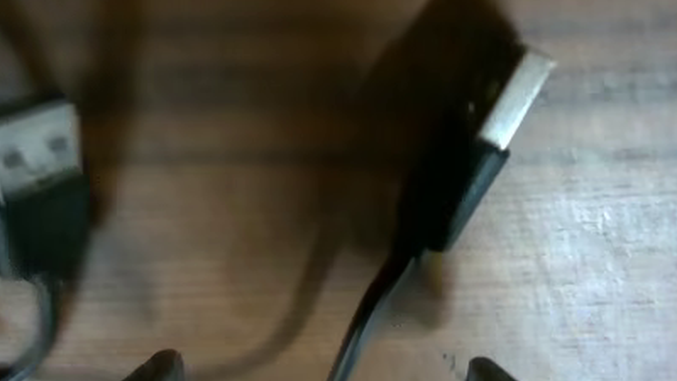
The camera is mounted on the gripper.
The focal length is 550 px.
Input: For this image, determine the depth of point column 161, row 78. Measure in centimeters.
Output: The depth is 8.0 cm.
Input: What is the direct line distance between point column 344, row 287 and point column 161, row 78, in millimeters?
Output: They're about 48 mm apart.
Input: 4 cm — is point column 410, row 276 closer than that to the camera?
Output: nope
